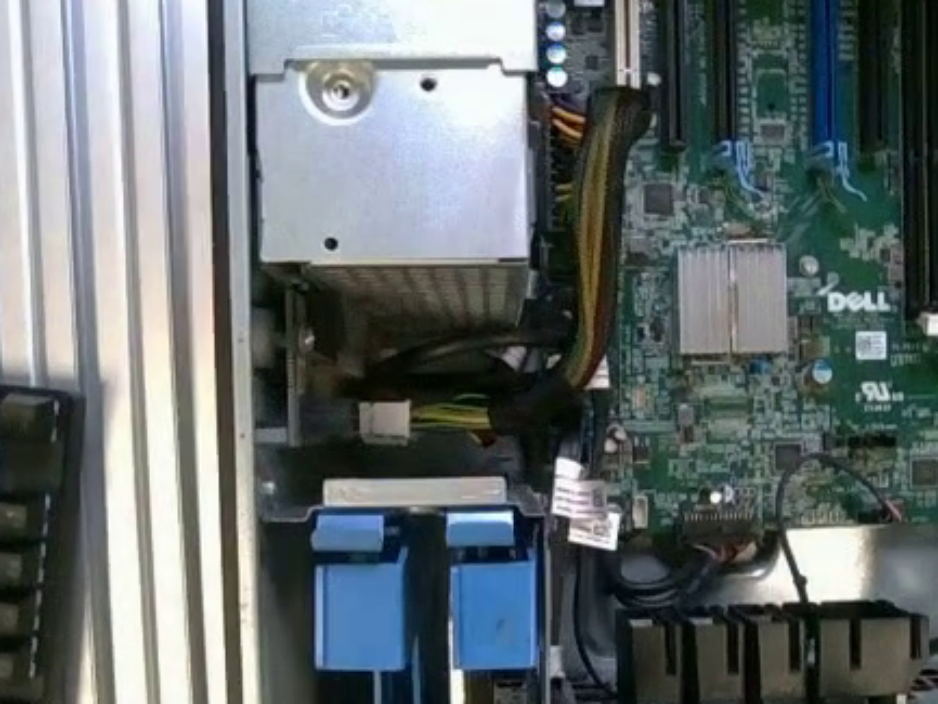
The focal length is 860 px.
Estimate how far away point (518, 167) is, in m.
0.20
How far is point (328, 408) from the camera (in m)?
0.22
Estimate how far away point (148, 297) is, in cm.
35.7
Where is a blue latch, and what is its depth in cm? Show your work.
Position in the image: (494, 590)
Endpoints: (490, 513), (499, 671)
Size in the image = sqrt((499 - 490)**2 + (671 - 513)**2) = 158 px
Physical size ~ 3.9 cm
Distance = focal length * physical size / size in the image = 860 * 3.9 / 158 = 21.2 cm
